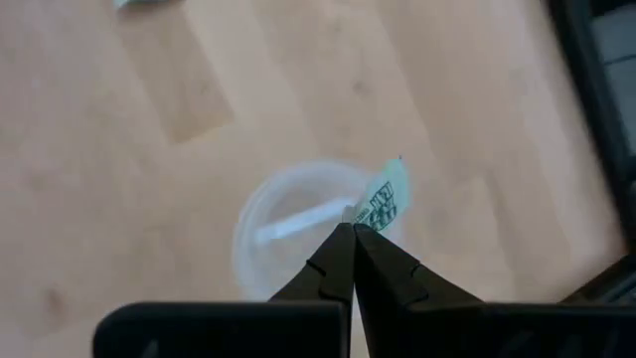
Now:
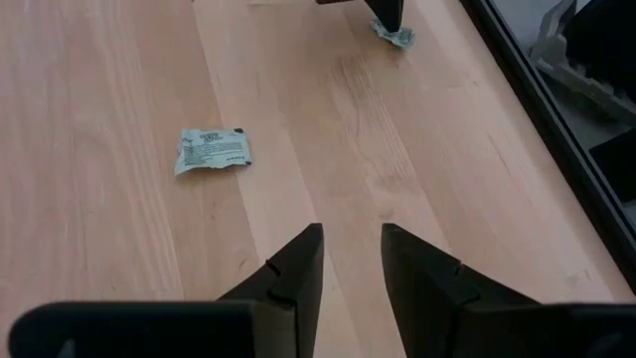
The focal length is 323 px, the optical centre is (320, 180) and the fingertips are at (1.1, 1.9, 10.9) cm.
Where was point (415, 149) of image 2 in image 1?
out of view
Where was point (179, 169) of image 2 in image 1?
[119, 2]
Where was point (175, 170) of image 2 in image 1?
[114, 2]
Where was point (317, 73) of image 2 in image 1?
out of view
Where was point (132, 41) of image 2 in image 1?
out of view
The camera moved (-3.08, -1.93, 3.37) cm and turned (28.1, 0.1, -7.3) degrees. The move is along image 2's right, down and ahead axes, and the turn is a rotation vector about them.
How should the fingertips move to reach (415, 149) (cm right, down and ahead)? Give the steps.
Match in image 1: out of view, so can't triangulate
Estimated depth ~ 27.3 cm
Right of the camera = (x - centre x) * depth / focal length = (415 - 320) * 27.3 / 323 = 8.0 cm
Down from the camera = (y - centre y) * depth / focal length = (149 - 180) * 27.3 / 323 = -2.6 cm
Offset = (right, down, depth) - fingertips = (8.0, -2.6, 27.3) - (1.1, 1.9, 10.9) = (6.9, -4.5, 16.4) cm
Between the fingers? no
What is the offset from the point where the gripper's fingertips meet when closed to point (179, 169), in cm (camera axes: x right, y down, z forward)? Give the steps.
Match in image 1: (119, 2)
Lens distortion: small
Corrected for the turn = (119, 2) rotated by (-28.1, -0.1, 7.3) degrees = (158, 155)
Parallax in x = 158 - 179 = -21 px
Pixels from centre = 158 - 320 = -162 px
Depth = (focal length * move right - pixels from centre * move ahead) / parallax = (323 * (-3.08) - (-162) * 3.37) / (-21) = (-994.84 - (-545.94)) / (-21) = -448.9 / (-21) = 21.4 cm
Right of the camera = (x - centre x) * depth / focal length = (179 - 320) * 21.4 / 323 = -9.3 cm
Down from the camera = (y - centre y) * depth / focal length = (169 - 180) * 21.4 / 323 = -0.7 cm
Offset = (right, down, depth) - fingertips = (-9.3, -0.7, 21.4) - (1.1, 1.9, 10.9) = (-10.4, -2.6, 10.5) cm
Between the fingers? no
